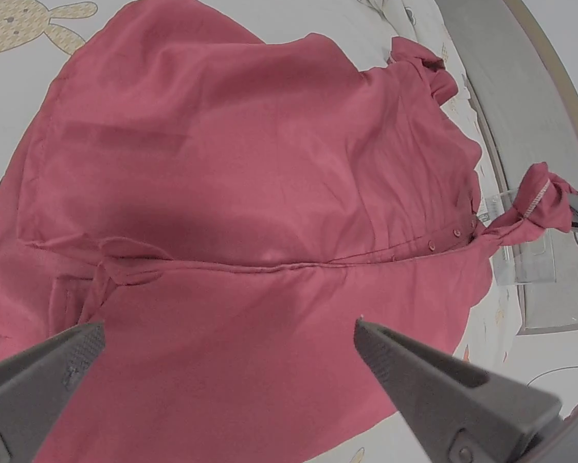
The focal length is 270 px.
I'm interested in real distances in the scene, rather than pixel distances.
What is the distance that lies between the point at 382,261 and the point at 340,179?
9.4cm

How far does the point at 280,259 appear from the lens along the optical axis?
0.520 ft

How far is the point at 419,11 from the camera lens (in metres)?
0.46

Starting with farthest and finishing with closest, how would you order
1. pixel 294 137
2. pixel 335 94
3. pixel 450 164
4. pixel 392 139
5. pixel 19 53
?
pixel 450 164, pixel 392 139, pixel 335 94, pixel 294 137, pixel 19 53

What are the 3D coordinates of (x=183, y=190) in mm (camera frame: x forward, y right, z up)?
(126, -53, 20)

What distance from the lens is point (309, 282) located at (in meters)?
0.17

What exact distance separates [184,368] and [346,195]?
156mm

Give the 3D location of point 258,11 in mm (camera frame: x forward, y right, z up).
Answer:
(210, -20, 216)

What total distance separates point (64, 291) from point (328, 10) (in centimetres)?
43.4

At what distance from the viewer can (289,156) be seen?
18.0 centimetres

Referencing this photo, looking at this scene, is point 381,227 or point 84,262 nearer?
point 84,262

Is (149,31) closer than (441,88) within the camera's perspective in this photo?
Yes

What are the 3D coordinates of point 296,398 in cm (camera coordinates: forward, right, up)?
(15.3, 0.9, -10.2)

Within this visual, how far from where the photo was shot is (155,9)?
11.3 centimetres

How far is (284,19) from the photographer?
0.766ft

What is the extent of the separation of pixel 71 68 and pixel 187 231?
106 millimetres

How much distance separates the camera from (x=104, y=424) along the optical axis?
86 millimetres

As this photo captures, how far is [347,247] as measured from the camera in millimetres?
208

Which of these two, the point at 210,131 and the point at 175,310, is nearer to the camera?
the point at 175,310

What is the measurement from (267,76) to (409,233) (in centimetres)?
21.9

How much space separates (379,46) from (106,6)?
420 mm

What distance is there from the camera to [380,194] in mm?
260

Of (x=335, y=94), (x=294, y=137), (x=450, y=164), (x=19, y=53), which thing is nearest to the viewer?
(x=19, y=53)
